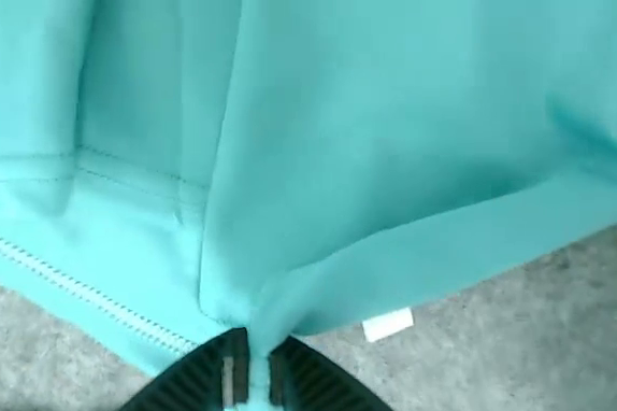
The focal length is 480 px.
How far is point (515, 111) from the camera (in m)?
0.138
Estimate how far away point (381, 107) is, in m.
0.137
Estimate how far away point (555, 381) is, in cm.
18.6
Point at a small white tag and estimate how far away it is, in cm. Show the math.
Position in the image: (387, 324)
Opposite edges: (363, 332), (411, 317)
Span in the image = √((411 − 363)² + (332 − 317)²) = 50 px
True span ≈ 1.8 cm
Distance from the camera = focal length × true span ÷ span in the image = 480 × 1.8 ÷ 50 = 17.3 cm
